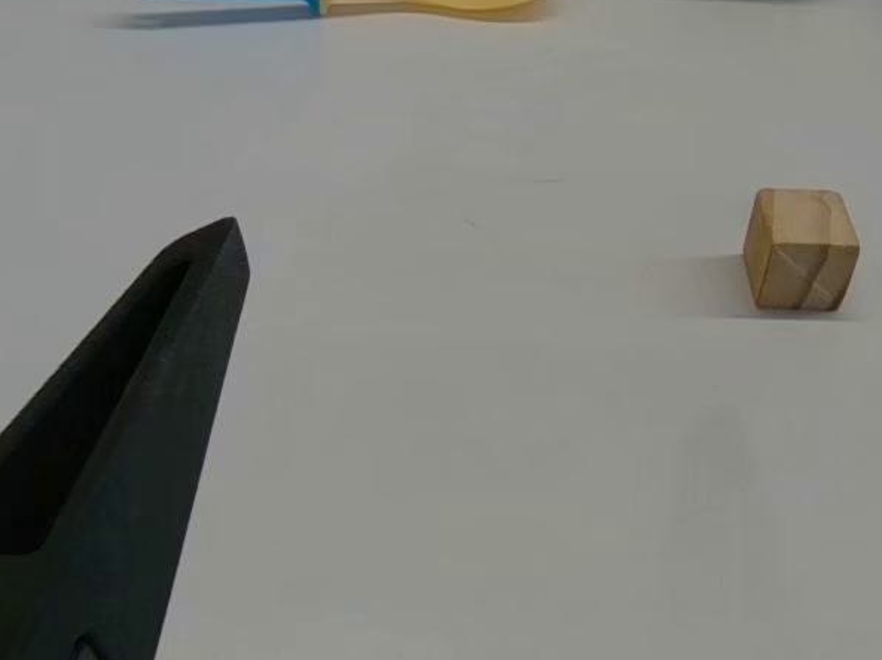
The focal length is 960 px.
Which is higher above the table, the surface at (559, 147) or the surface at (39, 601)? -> the surface at (39, 601)
